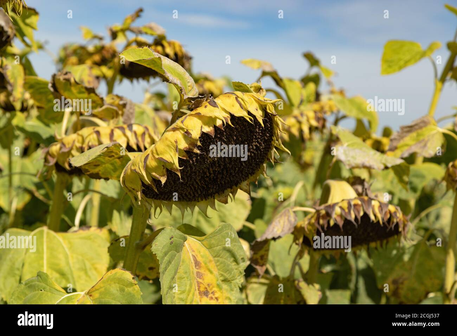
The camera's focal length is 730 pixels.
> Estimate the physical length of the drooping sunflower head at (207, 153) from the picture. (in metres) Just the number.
0.191
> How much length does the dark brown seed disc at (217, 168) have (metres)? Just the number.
0.167
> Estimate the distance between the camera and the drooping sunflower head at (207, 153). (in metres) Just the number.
0.826
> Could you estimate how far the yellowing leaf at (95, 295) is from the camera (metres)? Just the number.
0.872
